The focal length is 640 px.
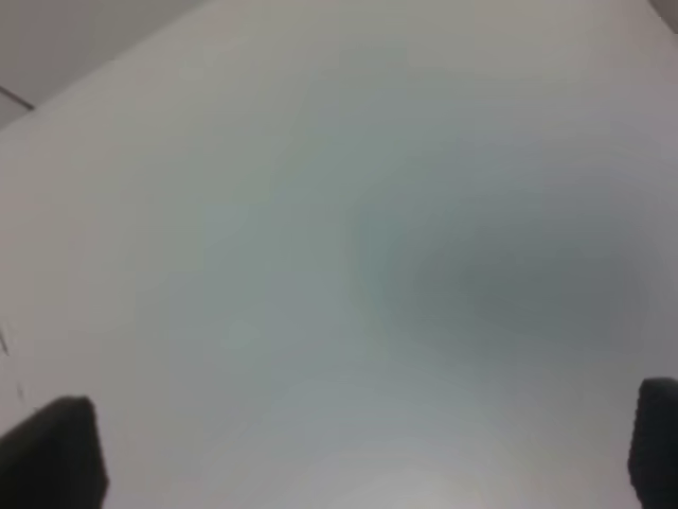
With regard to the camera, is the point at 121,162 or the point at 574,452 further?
the point at 121,162

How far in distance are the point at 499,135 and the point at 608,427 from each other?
0.189 m

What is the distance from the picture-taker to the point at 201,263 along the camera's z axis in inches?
17.26

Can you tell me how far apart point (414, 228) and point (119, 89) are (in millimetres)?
250

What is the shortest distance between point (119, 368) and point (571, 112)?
0.337 metres

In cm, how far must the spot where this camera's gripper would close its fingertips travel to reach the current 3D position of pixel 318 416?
28.5

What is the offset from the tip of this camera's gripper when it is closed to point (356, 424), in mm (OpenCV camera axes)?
(7, 72, 270)

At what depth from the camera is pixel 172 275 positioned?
0.440 meters

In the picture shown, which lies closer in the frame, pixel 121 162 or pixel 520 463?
pixel 520 463

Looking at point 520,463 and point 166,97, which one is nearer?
point 520,463

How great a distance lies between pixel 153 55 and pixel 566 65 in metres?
0.296

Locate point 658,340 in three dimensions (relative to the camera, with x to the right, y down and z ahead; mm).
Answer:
(179, 48, 369)

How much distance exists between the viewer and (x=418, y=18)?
45.3cm

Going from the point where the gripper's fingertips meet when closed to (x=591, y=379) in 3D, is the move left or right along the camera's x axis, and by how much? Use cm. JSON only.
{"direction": "right", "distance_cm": 14.0}

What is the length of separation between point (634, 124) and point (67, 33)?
0.384 meters

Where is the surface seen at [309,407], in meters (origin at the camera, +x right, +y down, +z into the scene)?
(-0.019, 0.094, 0.399)

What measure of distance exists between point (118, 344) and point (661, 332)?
0.338m

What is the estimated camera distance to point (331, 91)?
45.2 cm

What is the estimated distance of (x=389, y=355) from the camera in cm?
39.7

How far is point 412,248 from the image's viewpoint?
0.411m

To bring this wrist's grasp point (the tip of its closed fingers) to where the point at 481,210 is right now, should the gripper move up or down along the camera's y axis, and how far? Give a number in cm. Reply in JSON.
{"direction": "up", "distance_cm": 5.8}

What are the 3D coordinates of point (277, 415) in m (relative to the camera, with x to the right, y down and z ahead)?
(-0.040, 0.099, 0.402)

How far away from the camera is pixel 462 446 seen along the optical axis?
0.375 metres

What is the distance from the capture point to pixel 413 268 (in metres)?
0.408

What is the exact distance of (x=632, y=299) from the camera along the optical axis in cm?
37.7
